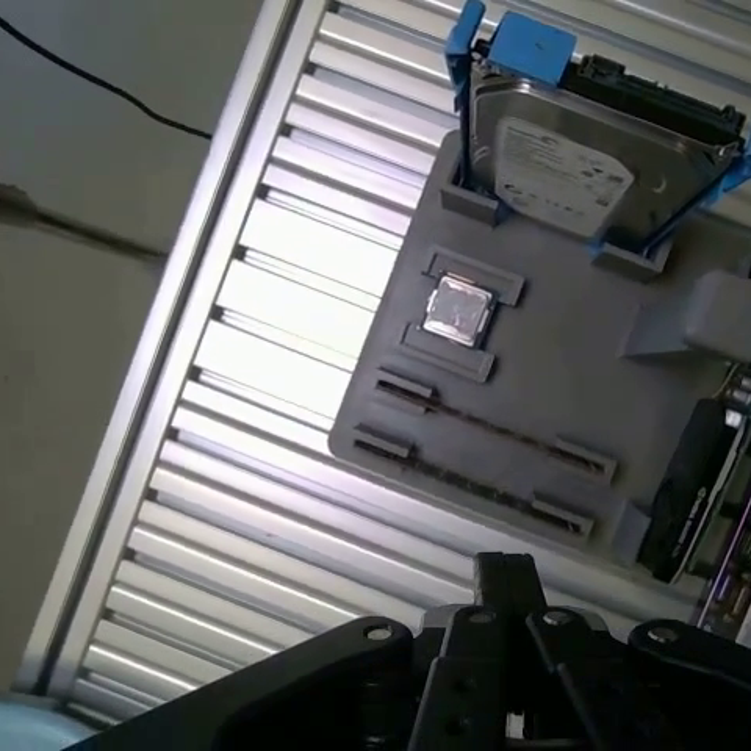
> Would you mind estimating how wide the small square processor is?
[A] 3.5 centimeters
[B] 2.2 centimeters
[C] 1.4 centimeters
[D] 0.9 centimeters
A
> For this image, determine the depth of the small square processor.
[A] 35.1 centimeters
[B] 22.6 centimeters
A
